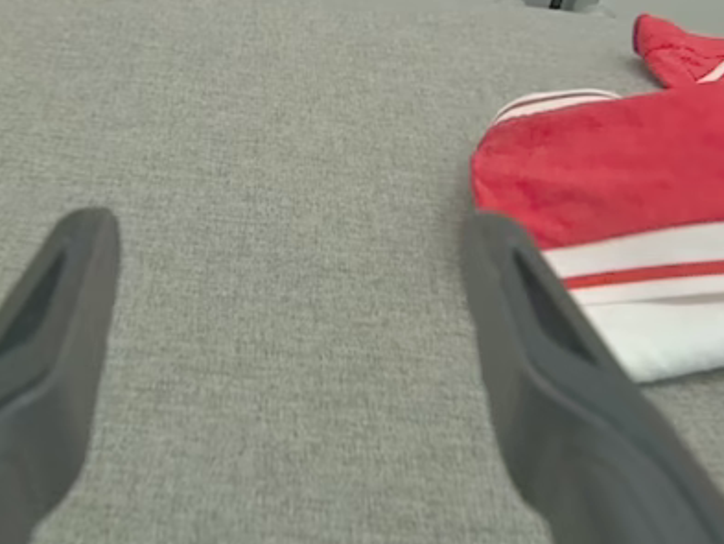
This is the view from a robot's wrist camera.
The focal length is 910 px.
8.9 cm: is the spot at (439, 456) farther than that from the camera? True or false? true
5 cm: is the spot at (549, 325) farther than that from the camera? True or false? true
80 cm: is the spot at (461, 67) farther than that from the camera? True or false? false
